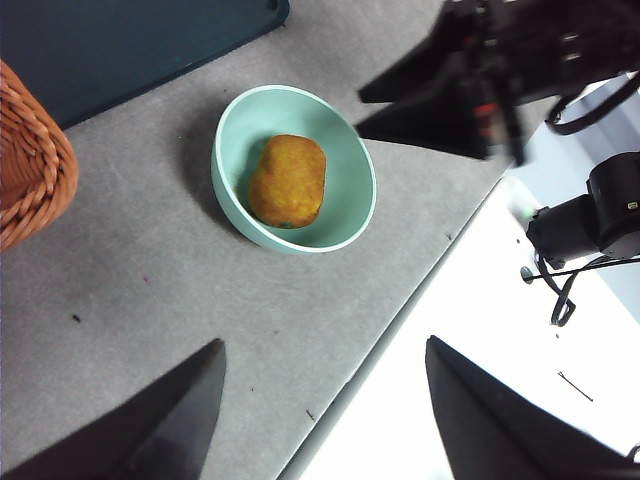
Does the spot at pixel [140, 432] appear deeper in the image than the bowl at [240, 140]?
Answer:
no
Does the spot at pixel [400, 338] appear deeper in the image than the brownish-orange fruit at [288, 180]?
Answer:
yes
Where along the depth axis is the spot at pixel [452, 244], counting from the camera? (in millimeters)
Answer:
Looks like 443 mm.
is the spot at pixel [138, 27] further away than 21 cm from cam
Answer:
yes
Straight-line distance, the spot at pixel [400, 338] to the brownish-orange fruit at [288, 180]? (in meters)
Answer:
The distance is about 0.160 m.
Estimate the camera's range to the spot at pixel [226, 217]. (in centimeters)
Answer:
32.6 cm from the camera.
